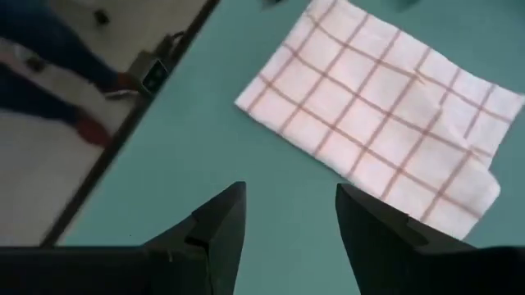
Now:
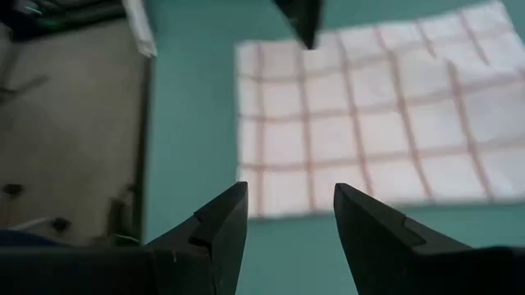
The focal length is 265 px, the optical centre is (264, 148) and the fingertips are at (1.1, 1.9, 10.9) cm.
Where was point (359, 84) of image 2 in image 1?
[375, 81]
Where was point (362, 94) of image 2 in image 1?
[371, 90]
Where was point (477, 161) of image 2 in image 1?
[394, 177]
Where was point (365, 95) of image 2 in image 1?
[372, 92]
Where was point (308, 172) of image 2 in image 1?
[296, 108]
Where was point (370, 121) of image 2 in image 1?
[361, 108]
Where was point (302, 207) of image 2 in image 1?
[275, 126]
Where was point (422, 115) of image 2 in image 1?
[392, 130]
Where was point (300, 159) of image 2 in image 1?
[299, 99]
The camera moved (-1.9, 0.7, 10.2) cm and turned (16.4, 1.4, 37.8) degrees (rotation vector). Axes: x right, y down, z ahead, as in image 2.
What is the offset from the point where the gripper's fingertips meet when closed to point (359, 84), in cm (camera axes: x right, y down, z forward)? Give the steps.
In image 1: (375, 81)
Lens distortion: small
Without the rotation = (375, 81) rotated by (-16.4, -1.4, -37.8) degrees = (325, 105)
Parallax in x = 325 - 359 = -34 px
Pixels from centre = 325 - 264 = 61 px
Depth = (focal length × move right - pixels from centre × move ahead) / parallax = (265 × (-1.9) - 61 × 10.2) / (-34) = (-503.5 - 622.2) / (-34) = -1125.7 / (-34) = 33.1 cm
Right of the camera = (x - centre x) × depth / focal length = (359 - 264) × 33.1 / 265 = 11.9 cm
Down from the camera = (y - centre y) × depth / focal length = (84 - 148) × 33.1 / 265 = -8.0 cm
Offset = (right, down, depth) - fingertips = (11.9, -8.0, 33.1) - (1.1, 1.9, 10.9) = (10.8, -9.9, 22.2) cm
Is that point where the fingertips would close? no
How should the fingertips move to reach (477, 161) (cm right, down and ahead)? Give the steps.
In image 1: (394, 177)
Lens distortion: small
Without the rotation = (394, 177) rotated by (-16.4, -1.4, -37.8) degrees = (404, 163)
Parallax in x = 404 - 477 = -73 px
Pixels from centre = 404 - 264 = 140 px
Depth = (focal length × move right - pixels from centre × move ahead) / parallax = (265 × (-1.9) - 140 × 10.2) / (-73) = (-503.5 - 1428) / (-73) = -1931.5 / (-73) = 26.5 cm
Right of the camera ≈ 21.6 cm
Down from the camera ≈ 1.3 cm
Offset = (right, down, depth) - fingertips = (21.6, 1.3, 26.5) - (1.1, 1.9, 10.9) = (20.5, -0.6, 15.6) cm
Is that point where the fingertips would close? no
